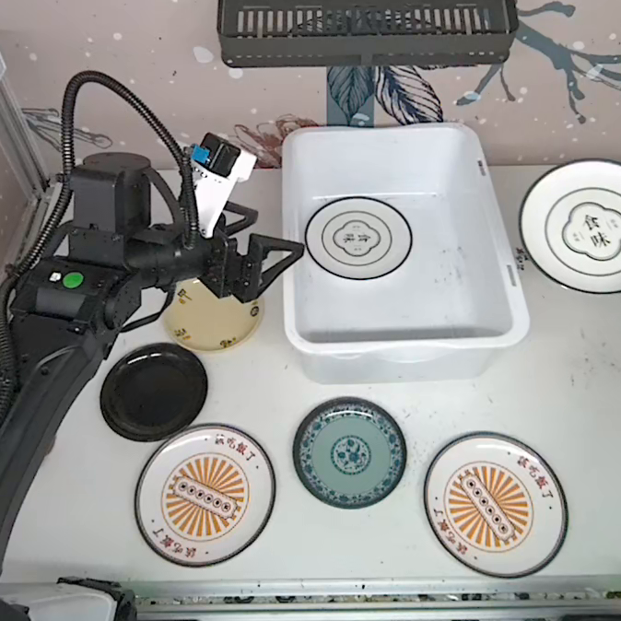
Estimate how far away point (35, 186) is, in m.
1.257
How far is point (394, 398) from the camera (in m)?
0.940
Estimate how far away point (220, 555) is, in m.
0.808
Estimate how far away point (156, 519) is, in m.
0.846
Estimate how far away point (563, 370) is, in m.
0.979
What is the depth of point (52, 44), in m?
1.073
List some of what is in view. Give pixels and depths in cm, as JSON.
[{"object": "teal floral plate", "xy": [350, 452], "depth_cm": 89.8}, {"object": "black hanging wire basket", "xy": [321, 17], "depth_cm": 108.0}]
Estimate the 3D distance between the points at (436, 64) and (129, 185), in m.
0.700
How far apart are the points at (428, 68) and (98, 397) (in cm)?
73.1
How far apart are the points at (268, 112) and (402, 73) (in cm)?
24.0
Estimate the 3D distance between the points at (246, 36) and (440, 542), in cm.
71.3
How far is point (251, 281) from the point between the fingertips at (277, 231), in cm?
10.0
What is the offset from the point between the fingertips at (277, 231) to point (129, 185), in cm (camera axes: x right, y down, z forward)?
-11.5, -3.9, -15.9
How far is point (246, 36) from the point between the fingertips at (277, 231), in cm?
35.7
